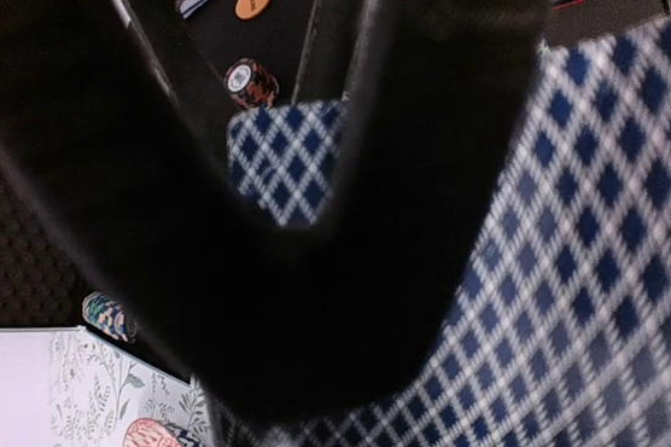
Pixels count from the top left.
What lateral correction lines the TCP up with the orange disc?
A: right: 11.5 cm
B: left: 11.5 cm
B
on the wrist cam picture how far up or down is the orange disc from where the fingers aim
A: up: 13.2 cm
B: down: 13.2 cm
A
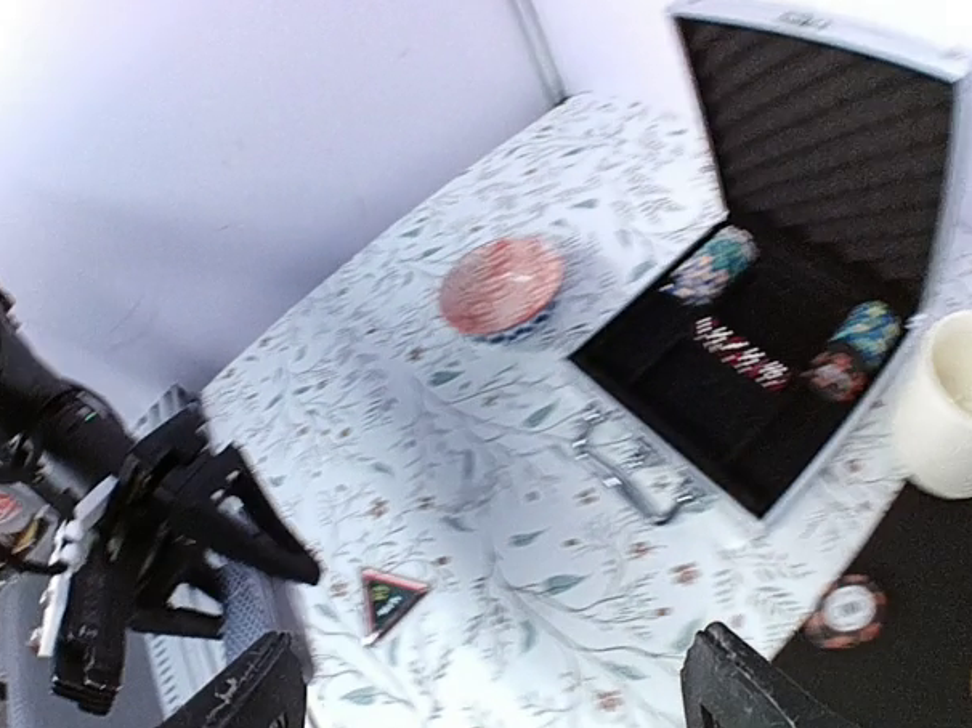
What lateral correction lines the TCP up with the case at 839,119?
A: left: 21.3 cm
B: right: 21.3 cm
B
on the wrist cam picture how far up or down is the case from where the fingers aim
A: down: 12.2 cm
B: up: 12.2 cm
B
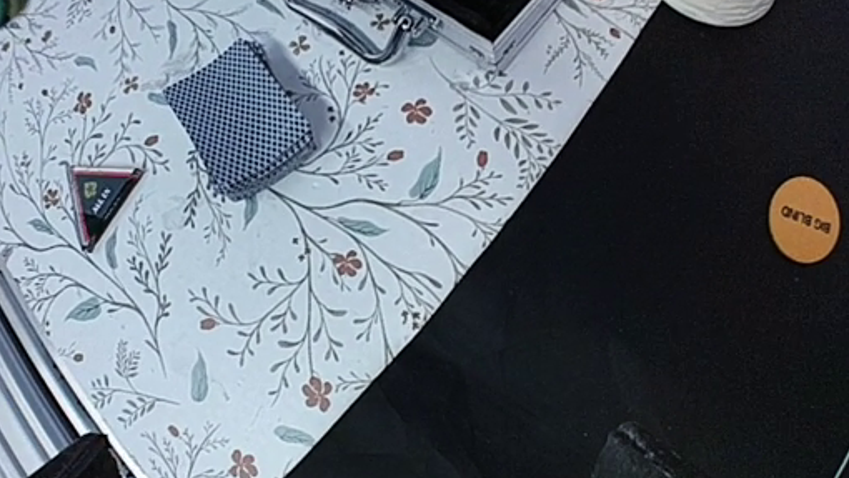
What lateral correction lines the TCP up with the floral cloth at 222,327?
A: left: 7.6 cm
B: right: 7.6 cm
A
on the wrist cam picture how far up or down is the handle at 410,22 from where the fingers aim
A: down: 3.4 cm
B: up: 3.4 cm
B
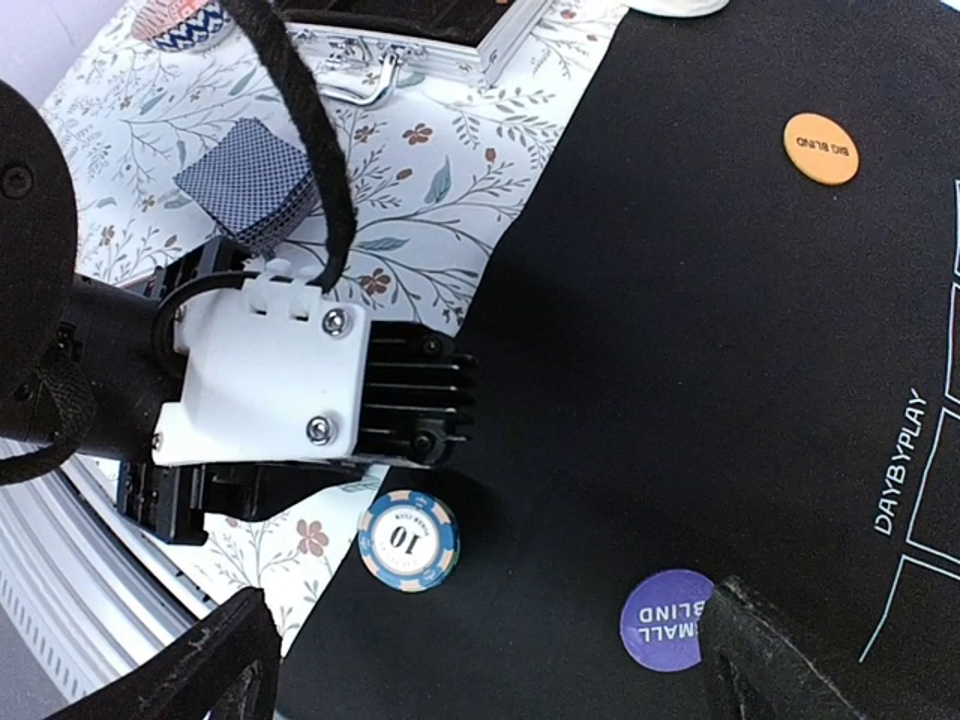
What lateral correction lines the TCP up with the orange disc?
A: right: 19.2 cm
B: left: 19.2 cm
A
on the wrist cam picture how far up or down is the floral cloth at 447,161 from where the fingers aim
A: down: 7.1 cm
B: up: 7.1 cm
B
